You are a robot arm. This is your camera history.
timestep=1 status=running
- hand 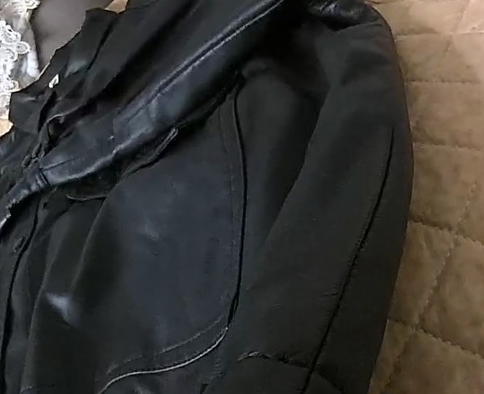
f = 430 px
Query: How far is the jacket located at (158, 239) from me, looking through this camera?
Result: about 20.1 cm
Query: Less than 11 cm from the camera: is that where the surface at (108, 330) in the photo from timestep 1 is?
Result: no
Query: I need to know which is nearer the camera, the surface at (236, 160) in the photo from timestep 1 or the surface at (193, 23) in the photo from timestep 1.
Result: the surface at (236, 160) in the photo from timestep 1
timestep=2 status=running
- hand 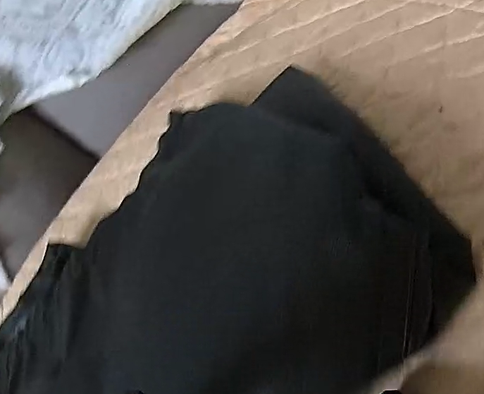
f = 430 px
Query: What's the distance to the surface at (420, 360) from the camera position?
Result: about 11.4 cm
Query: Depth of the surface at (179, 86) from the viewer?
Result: about 39.5 cm
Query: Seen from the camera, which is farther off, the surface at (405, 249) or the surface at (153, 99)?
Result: the surface at (153, 99)
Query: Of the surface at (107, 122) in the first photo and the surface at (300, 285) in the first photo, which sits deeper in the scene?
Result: the surface at (107, 122) in the first photo
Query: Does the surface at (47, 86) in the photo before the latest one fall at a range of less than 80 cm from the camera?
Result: yes
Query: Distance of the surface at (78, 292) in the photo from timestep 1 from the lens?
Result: about 21.5 cm
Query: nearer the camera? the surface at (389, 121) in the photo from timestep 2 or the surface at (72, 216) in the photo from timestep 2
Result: the surface at (389, 121) in the photo from timestep 2
